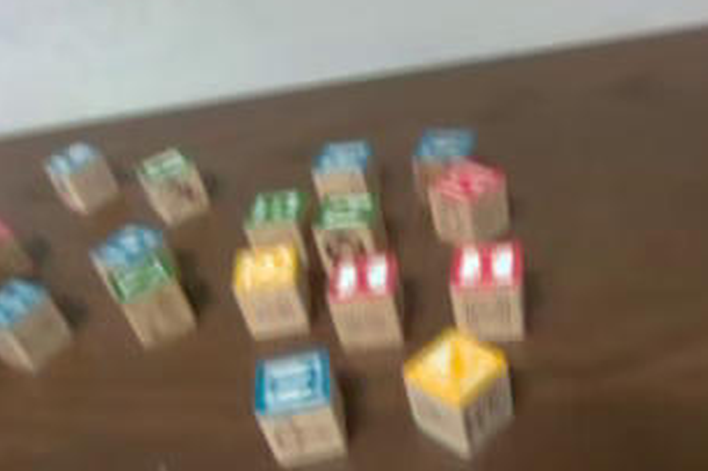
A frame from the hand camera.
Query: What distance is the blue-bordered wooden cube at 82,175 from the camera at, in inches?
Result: approximately 19.3 inches
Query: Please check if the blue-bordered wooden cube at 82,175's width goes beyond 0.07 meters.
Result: nope
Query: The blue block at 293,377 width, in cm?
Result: approximately 3.1 centimeters
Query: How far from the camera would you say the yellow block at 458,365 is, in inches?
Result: approximately 11.5 inches
